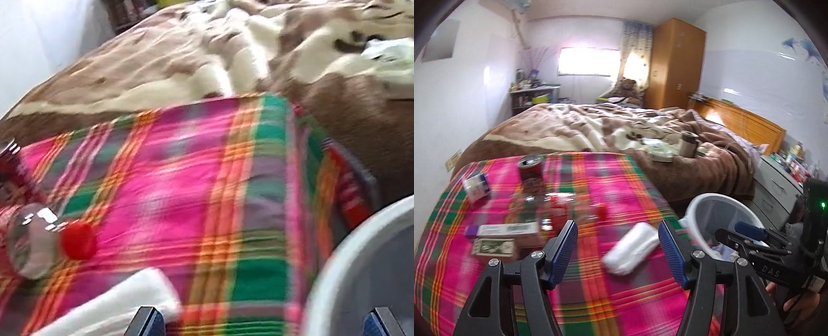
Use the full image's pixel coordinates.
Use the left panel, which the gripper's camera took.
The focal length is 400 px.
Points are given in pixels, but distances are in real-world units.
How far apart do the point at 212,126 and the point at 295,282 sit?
234mm

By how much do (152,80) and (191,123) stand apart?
1.396 feet

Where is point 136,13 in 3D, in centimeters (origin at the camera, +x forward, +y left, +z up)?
(244.2, 47.6, 102.0)

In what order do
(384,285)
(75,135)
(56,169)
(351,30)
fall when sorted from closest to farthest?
(384,285), (56,169), (75,135), (351,30)

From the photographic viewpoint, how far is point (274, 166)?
0.33 m

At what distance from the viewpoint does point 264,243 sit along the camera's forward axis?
254 mm

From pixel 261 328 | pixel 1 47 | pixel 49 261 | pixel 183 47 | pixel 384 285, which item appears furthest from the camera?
pixel 1 47

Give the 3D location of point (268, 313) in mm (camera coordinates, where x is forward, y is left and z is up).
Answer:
(205, -33, -80)

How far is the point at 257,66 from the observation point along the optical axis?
705 mm

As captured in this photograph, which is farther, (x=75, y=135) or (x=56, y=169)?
(x=75, y=135)

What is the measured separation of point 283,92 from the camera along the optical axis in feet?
1.97

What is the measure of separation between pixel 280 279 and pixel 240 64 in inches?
22.04

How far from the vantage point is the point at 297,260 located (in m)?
0.24

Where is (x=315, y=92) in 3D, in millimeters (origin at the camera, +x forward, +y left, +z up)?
(577, -160, 118)

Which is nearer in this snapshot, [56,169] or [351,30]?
[56,169]

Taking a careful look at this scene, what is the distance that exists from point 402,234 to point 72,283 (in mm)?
238

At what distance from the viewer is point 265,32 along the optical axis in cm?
86.5

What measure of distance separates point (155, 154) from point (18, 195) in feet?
0.48

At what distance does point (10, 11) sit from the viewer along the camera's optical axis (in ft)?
5.43

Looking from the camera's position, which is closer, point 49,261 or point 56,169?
point 49,261

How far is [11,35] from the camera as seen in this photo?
1.68 meters

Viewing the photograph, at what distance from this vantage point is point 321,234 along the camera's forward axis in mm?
339

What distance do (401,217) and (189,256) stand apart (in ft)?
0.47
